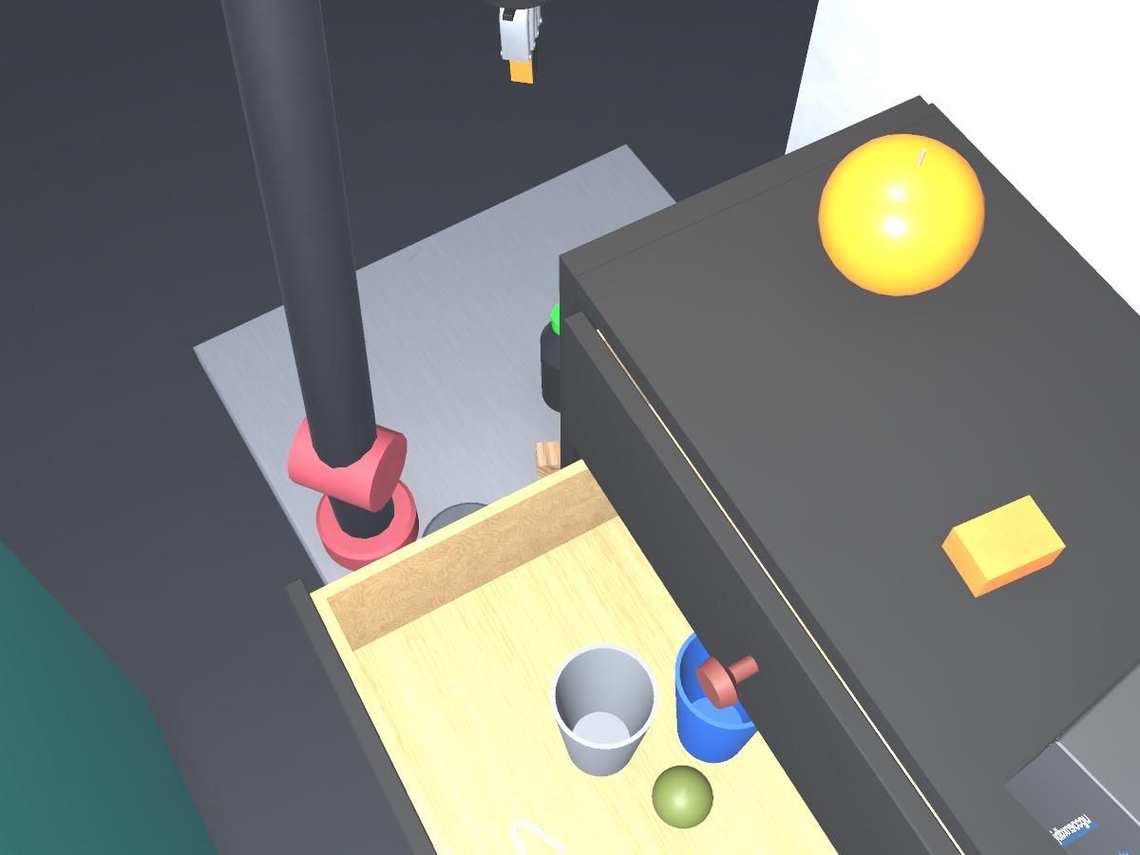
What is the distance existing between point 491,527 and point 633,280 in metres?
0.230

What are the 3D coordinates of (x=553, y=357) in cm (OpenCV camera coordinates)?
(-1.5, -6.2, 109.2)

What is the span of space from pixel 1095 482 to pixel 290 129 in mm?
467

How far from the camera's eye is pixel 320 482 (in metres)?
0.969

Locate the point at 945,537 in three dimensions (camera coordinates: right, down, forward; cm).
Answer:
(18.2, 5.3, 59.7)

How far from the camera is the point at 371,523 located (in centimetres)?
104.3

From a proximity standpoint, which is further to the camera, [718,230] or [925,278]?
[718,230]

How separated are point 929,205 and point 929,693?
235 millimetres

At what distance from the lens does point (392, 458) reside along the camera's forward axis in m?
0.982

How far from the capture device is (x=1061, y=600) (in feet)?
1.906

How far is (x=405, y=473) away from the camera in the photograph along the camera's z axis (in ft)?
3.720

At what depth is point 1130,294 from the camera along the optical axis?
1.147 meters

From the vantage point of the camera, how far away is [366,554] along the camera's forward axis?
1055mm

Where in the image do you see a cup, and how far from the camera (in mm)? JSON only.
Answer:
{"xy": [603, 706], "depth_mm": 839}

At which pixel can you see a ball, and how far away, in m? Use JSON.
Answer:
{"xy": [682, 796], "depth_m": 0.783}

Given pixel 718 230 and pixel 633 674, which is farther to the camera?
pixel 633 674

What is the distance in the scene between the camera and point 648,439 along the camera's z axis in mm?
647

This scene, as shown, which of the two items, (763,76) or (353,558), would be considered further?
(763,76)

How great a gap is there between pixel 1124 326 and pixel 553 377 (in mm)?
555
